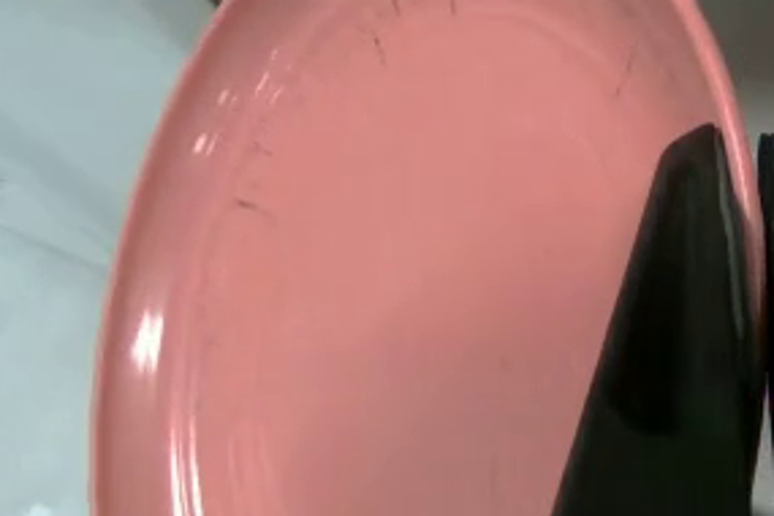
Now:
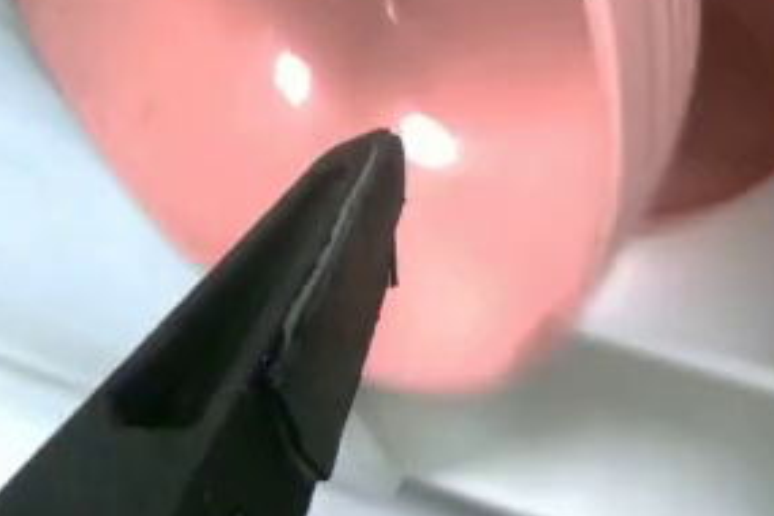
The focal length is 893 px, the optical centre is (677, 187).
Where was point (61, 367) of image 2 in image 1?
hidden
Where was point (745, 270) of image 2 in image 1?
out of view
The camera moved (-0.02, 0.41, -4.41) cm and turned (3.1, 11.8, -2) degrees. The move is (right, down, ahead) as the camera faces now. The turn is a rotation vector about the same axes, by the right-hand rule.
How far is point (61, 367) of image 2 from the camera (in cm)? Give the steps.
In image 1: hidden, so can't triangulate
Depth by eye ≈ 49.8 cm
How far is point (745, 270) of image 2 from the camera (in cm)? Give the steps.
In image 1: out of view, so can't triangulate
Depth by eye ≈ 35.4 cm
